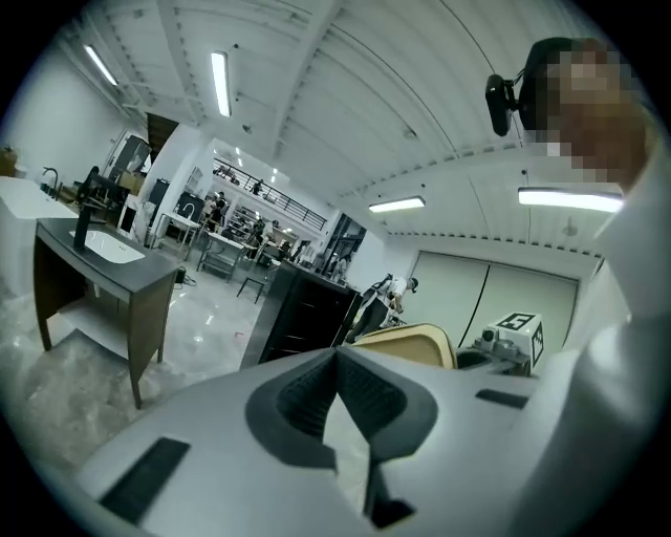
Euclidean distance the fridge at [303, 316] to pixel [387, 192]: 2.96 metres.
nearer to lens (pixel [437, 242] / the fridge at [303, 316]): The fridge at [303, 316].
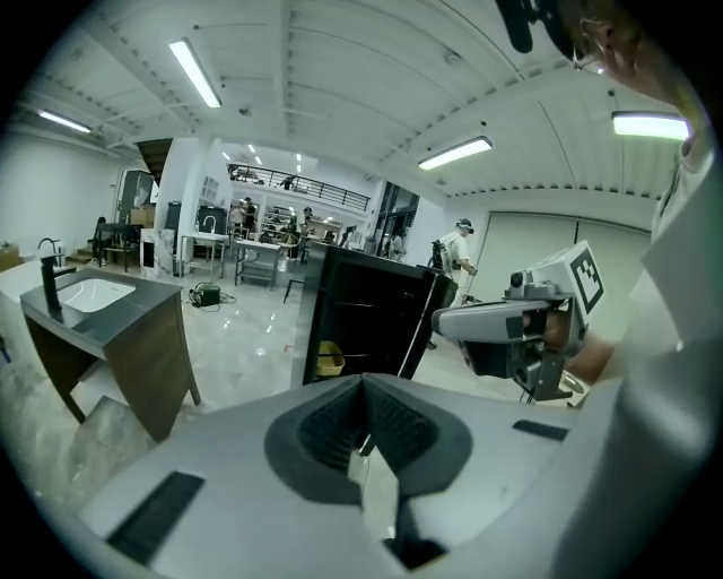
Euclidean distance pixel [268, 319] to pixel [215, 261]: 2.03 metres.
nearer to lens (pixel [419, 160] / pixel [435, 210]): Pixel [419, 160].
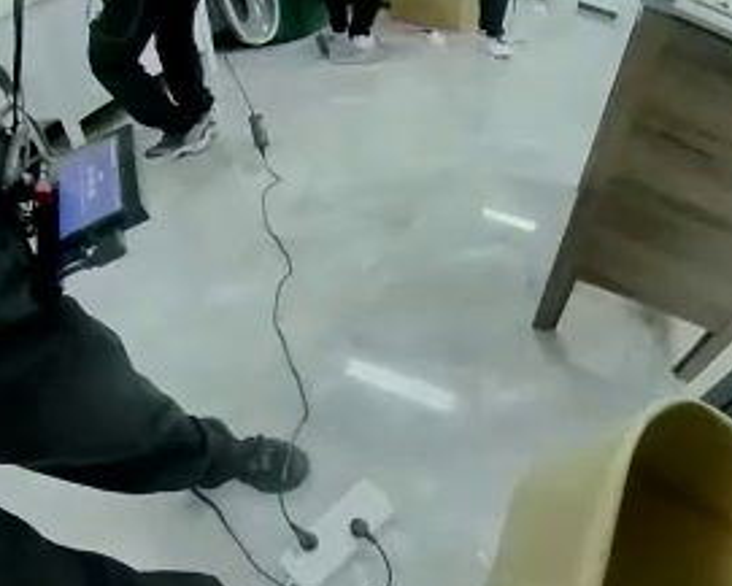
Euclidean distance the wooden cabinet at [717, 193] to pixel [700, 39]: 0.27 metres.
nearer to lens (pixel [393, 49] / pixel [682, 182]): Pixel [682, 182].
